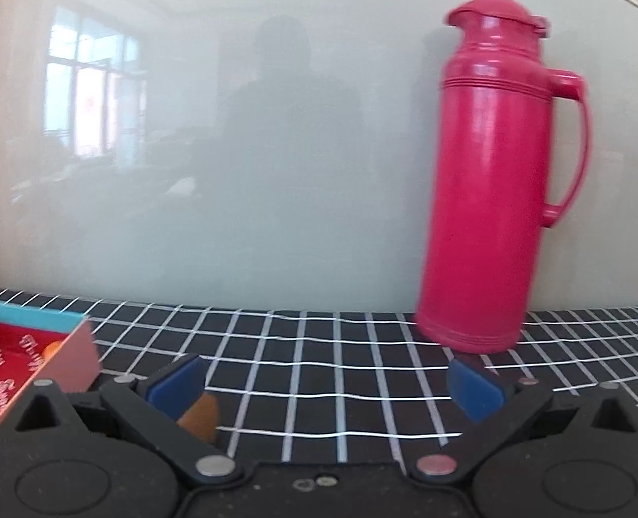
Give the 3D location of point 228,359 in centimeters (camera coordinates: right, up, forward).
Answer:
(-9.1, -10.0, 36.0)

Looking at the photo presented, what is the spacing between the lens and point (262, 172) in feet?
1.503

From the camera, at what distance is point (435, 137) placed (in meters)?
0.444

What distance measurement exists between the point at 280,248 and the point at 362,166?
149 mm

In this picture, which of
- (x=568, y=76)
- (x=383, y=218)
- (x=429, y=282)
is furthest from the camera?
(x=383, y=218)

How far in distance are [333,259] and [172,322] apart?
0.219m

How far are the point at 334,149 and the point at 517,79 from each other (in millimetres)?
234

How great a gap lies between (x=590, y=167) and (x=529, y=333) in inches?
10.87

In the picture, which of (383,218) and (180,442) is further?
(383,218)

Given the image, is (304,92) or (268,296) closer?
(304,92)

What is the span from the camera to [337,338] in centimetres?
41.0

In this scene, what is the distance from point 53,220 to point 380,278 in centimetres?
50.2

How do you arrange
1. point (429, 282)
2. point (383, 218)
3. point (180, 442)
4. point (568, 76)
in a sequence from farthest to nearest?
point (383, 218)
point (429, 282)
point (568, 76)
point (180, 442)

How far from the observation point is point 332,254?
48.7 cm

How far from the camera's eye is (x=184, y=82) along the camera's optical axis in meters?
0.424

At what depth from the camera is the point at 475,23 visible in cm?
32.0

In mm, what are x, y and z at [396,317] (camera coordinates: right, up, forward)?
(98, -74, 465)

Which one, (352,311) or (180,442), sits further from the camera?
(352,311)

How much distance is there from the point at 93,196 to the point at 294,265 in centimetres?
31.0

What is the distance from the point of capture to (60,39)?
39.2 centimetres

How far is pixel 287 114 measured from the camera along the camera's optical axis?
438 mm

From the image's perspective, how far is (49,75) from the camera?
0.408 meters

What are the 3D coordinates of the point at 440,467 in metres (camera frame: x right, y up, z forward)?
(0.020, -0.035, 0.053)
